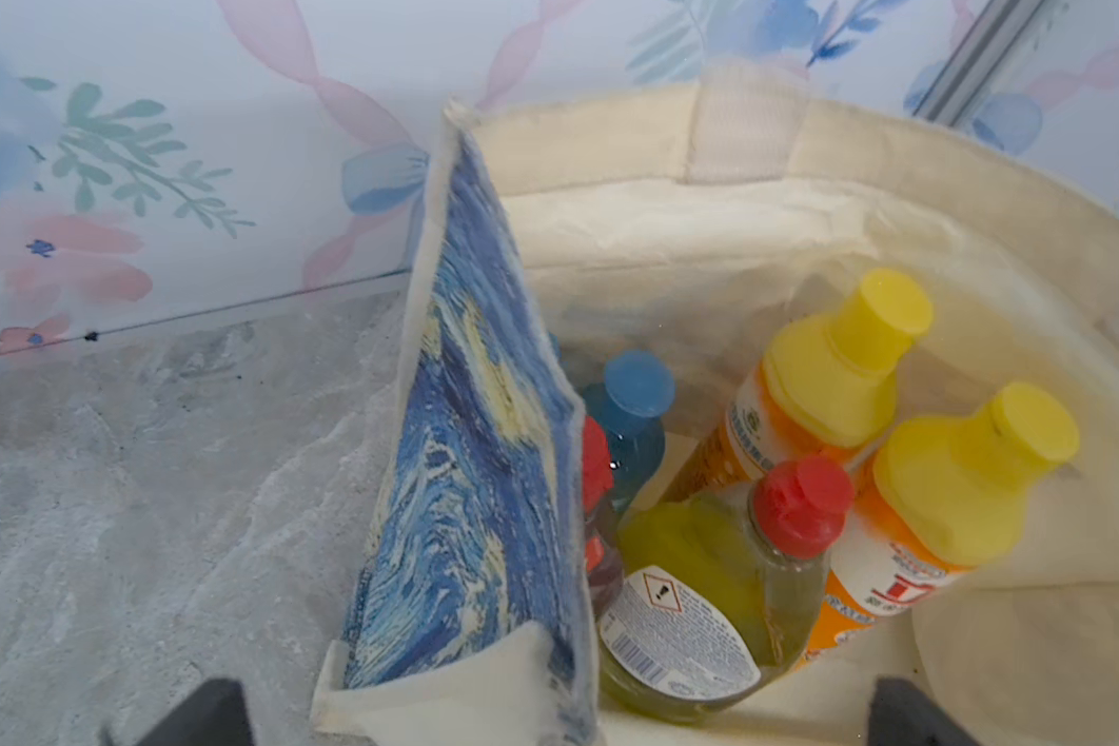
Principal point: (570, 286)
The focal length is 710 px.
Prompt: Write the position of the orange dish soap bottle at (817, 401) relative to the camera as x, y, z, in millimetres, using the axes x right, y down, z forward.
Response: (99, 35, 272)

